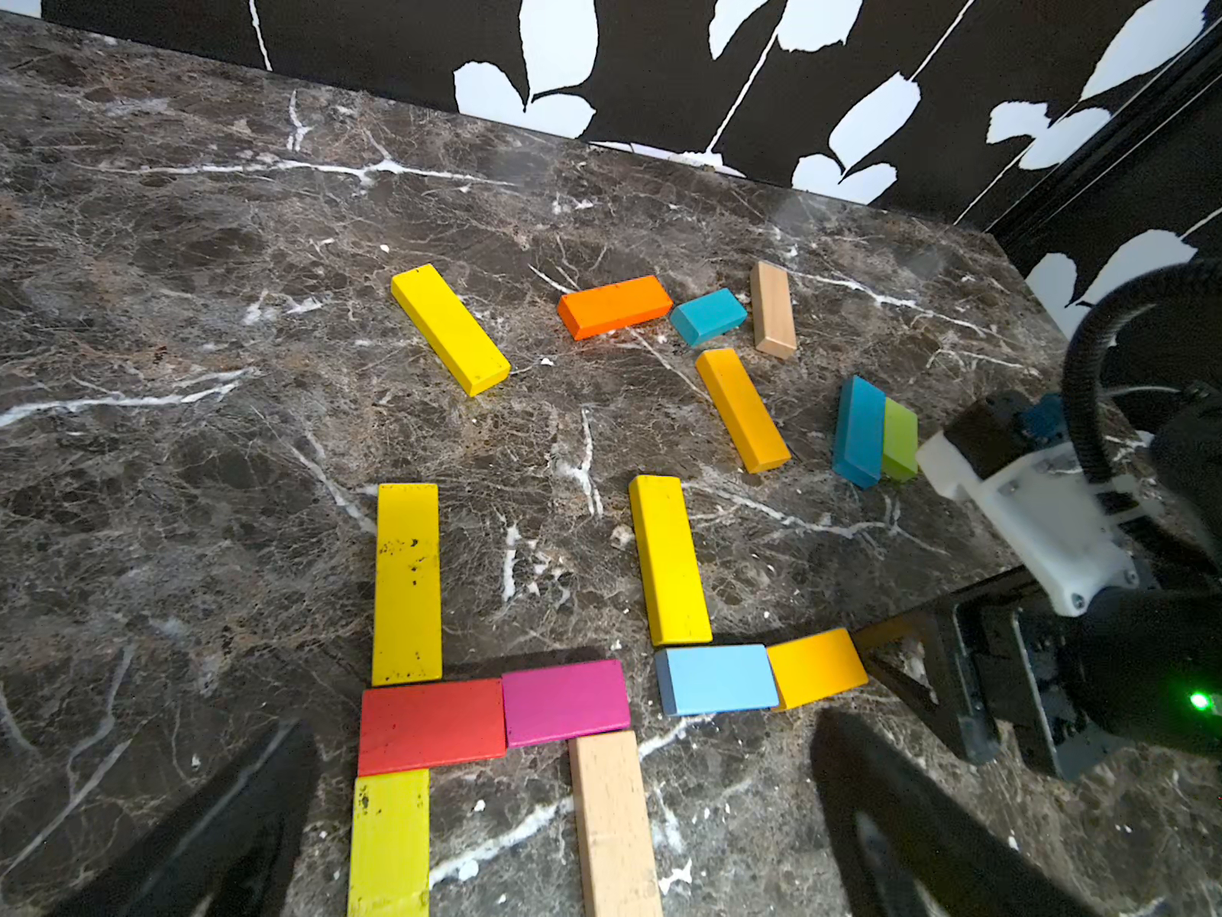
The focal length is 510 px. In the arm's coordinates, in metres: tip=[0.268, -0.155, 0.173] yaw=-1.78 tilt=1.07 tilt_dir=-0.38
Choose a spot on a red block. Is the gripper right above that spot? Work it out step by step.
Red block: pixel (431, 727)
Going straight down, the gripper lands at: (449, 775)
Gap right in the image ≈ -0.011 m
Gap up in the image ≈ 0.015 m
Image right, in the arm's axes = (cos(yaw), sin(yaw)) = (cos(-1.78), sin(-1.78)) = (-0.208, -0.978)
Image up, in the arm's axes = (-sin(yaw), cos(yaw)) = (0.978, -0.208)
Move = gap right · image right + gap up · image up = -0.011 · (-0.208, -0.978) + 0.015 · (0.978, -0.208) = (0.017, 0.008) m
Target = tip + move = (0.268, -0.155) + (0.017, 0.008) = (0.285, -0.147) m
Distance to move = √(0.017² + 0.008²) = 0.019 m
Lined up (within 0.02 m)? 0.019 < 0.02, so yes
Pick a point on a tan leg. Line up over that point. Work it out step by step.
Tan leg: pixel (614, 826)
Going straight down, the gripper lands at: (449, 775)
Gap right in the image ≈ 0.069 m
Gap up in the image ≈ -0.018 m
Image right, in the arm's axes = (cos(yaw), sin(yaw)) = (cos(-1.78), sin(-1.78)) = (-0.208, -0.978)
Image up, in the arm's axes = (-sin(yaw), cos(yaw)) = (0.978, -0.208)
Move = gap right · image right + gap up · image up = 0.069 · (-0.208, -0.978) + (-0.018) · (0.978, -0.208) = (-0.032, -0.064) m
Target = tip + move = (0.268, -0.155) + (-0.032, -0.064) = (0.236, -0.219) m
Distance to move = √((-0.032)² + (-0.064)²) = 0.072 m
Lined up before moving (within 0.02 m)? 0.072 ≥ 0.02, so no
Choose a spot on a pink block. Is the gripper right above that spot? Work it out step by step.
Pink block: pixel (564, 704)
Going straight down, the gripper lands at: (449, 775)
Gap right in the image ≈ 0.048 m
Gap up in the image ≈ 0.025 m
Image right, in the arm's axes = (cos(yaw), sin(yaw)) = (cos(-1.78), sin(-1.78)) = (-0.208, -0.978)
Image up, in the arm's axes = (-sin(yaw), cos(yaw)) = (0.978, -0.208)
Move = gap right · image right + gap up · image up = 0.048 · (-0.208, -0.978) + 0.025 · (0.978, -0.208) = (0.014, -0.052) m
Target = tip + move = (0.268, -0.155) + (0.014, -0.052) = (0.282, -0.207) m
Distance to move = √(0.014² + (-0.052)²) = 0.054 m
Lined up (within 0.02 m)? 0.054 ≥ 0.02, so no
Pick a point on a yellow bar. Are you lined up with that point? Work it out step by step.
Yellow bar: pixel (406, 583)
Going straight down, the gripper lands at: (449, 775)
Gap right in the image ≈ -0.029 m
Gap up in the image ≈ 0.071 m
Image right, in the arm's axes = (cos(yaw), sin(yaw)) = (cos(-1.78), sin(-1.78)) = (-0.208, -0.978)
Image up, in the arm's axes = (-sin(yaw), cos(yaw)) = (0.978, -0.208)
Move = gap right · image right + gap up · image up = -0.029 · (-0.208, -0.978) + 0.071 · (0.978, -0.208) = (0.075, 0.014) m
Target = tip + move = (0.268, -0.155) + (0.075, 0.014) = (0.343, -0.141) m
Distance to move = √(0.075² + 0.014²) = 0.076 m
Lined up (within 0.02 m)? 0.076 ≥ 0.02, so no
